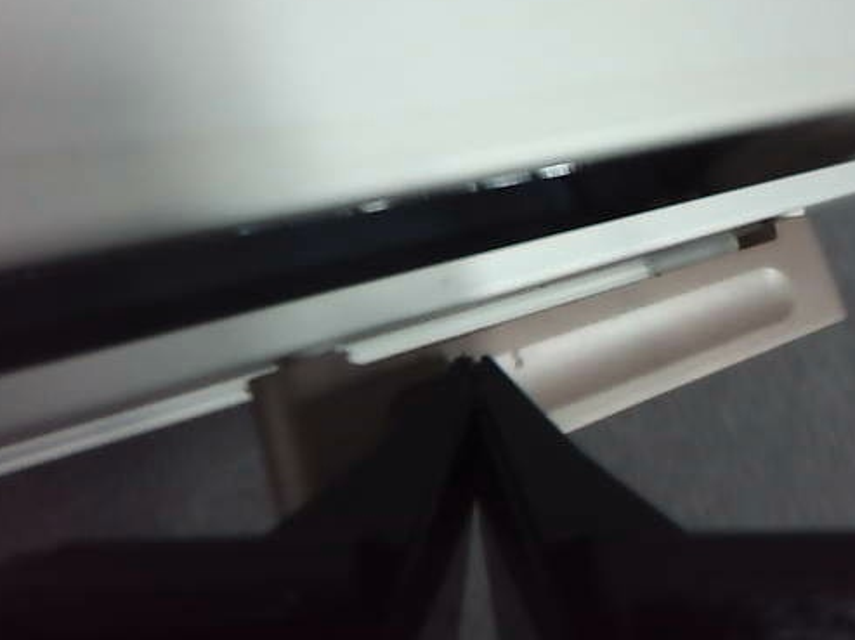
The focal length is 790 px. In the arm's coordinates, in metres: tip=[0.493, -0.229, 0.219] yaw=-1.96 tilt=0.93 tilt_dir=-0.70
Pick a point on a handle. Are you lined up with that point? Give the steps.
Handle: pixel (668, 330)
Spot straight below the gripper: (478, 414)
Gap right in the picture ≈ 0.038 m
Gap up in the picture ≈ 0.020 m
Picture right, in the arm's axes = (cos(yaw), sin(yaw)) = (cos(-1.96), sin(-1.96)) = (-0.379, -0.925)
Picture up, in the arm's axes = (-sin(yaw), cos(yaw)) = (0.925, -0.379)
Move = gap right × picture right + gap up × picture up = 0.038 × (-0.379, -0.925) + 0.020 × (0.925, -0.379) = (0.004, -0.043) m
Goal = tip + move = (0.493, -0.229) + (0.004, -0.043) = (0.497, -0.272) m
Distance to move = √(0.004² + (-0.043)²) = 0.043 m
Lined up (within 0.02 m)? 0.043 ≥ 0.02, so no
